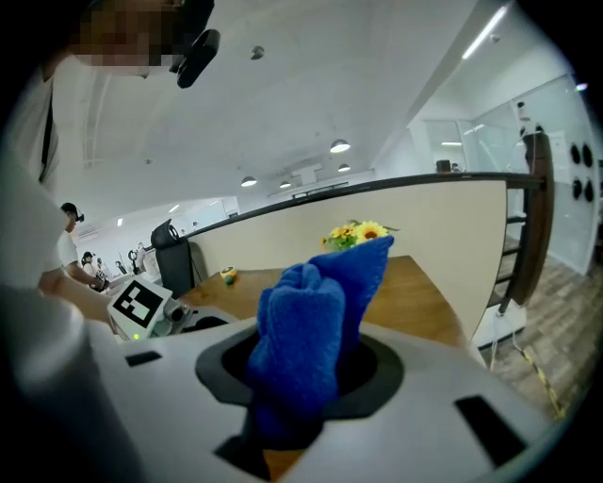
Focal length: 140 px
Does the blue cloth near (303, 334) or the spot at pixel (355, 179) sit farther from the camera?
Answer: the spot at pixel (355, 179)
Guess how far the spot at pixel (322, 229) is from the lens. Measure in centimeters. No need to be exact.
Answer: around 54 cm
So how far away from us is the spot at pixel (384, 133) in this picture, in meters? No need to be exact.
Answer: around 2.70 m
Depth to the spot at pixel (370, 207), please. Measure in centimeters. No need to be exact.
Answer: around 47 cm
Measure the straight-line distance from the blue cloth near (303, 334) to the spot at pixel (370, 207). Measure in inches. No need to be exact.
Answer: around 20 in
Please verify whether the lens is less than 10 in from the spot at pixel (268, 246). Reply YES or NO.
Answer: NO
